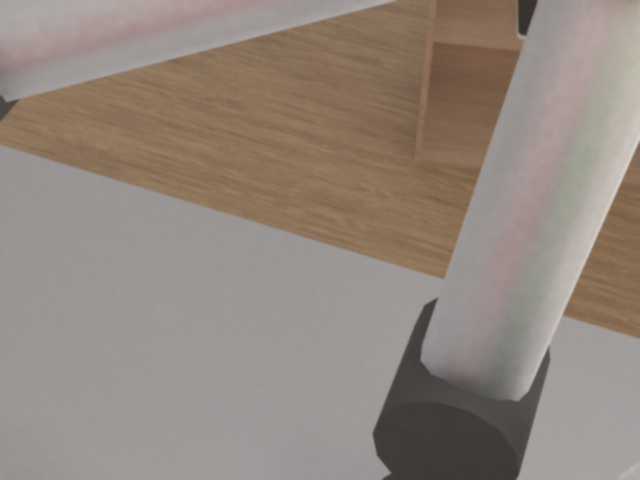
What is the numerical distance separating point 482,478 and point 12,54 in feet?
1.111

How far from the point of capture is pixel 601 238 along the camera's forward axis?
2.183 m

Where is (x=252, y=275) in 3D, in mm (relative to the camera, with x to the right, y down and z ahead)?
(-55, 29, 1047)

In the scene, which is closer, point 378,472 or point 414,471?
point 414,471

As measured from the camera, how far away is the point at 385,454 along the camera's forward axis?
730 millimetres

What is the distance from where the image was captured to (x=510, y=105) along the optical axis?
1.930 ft

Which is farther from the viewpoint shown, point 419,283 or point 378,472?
point 419,283

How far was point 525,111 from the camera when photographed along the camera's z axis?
57.5 cm

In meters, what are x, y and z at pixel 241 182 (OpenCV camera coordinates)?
(-0.137, -0.101, 2.261)

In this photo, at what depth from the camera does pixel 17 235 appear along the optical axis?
3.521 ft

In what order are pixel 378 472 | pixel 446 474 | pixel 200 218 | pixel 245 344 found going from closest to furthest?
pixel 446 474
pixel 378 472
pixel 245 344
pixel 200 218

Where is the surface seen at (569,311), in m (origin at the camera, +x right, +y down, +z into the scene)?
(0.396, 0.114, 2.052)

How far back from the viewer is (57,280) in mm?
1035

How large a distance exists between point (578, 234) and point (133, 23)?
9.12 inches

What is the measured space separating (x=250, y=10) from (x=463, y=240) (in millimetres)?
163

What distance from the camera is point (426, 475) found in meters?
0.730

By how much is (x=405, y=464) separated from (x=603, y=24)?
0.303 metres

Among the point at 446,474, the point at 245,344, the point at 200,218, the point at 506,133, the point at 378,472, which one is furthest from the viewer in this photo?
the point at 200,218

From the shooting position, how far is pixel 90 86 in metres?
2.457

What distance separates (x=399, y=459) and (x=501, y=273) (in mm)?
151

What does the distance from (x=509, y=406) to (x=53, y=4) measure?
31.8 cm

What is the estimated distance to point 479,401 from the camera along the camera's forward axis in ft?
2.266

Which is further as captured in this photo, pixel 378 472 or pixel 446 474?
pixel 378 472
